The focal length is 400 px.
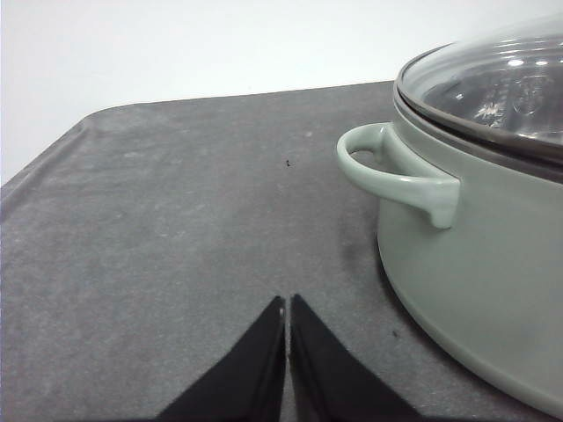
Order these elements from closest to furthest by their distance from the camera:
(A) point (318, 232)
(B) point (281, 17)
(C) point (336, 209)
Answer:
1. (A) point (318, 232)
2. (C) point (336, 209)
3. (B) point (281, 17)

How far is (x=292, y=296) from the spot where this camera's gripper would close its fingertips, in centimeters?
17.8

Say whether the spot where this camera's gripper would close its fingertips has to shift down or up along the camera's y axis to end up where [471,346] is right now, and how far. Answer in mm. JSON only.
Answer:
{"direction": "down", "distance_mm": 39}

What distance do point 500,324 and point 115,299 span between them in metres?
0.269

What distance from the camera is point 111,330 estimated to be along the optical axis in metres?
0.290

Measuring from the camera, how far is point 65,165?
1.787 ft

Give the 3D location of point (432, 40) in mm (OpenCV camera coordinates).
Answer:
(247, -292, 687)

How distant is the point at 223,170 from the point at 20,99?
19.24 inches

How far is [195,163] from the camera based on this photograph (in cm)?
51.3

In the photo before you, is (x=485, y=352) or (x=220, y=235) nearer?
(x=485, y=352)

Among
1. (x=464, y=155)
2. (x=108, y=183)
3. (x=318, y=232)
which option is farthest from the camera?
(x=108, y=183)

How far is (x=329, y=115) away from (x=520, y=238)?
1.565 feet

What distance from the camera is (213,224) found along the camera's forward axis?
1.285 feet

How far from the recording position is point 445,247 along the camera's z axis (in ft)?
0.624

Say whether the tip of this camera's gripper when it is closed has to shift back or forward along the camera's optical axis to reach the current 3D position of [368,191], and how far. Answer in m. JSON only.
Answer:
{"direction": "forward", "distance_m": 0.063}

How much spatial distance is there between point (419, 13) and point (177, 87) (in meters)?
0.431

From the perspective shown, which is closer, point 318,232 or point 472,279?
point 472,279

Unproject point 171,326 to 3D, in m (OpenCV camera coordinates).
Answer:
(-0.084, 0.083, 0.287)

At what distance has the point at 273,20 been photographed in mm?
663

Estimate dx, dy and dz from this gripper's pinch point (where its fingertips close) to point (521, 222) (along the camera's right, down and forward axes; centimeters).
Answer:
(8.8, -2.5, 3.1)

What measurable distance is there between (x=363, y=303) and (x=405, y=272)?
6.1 centimetres

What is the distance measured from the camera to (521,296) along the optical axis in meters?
0.166

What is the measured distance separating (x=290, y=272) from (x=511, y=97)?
21.8cm

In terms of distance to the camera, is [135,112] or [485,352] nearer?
[485,352]

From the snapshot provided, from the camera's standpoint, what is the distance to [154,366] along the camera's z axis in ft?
0.856

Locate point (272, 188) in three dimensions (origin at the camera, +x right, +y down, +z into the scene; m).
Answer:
(-0.017, -0.025, 0.439)

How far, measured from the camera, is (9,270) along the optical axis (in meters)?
0.360
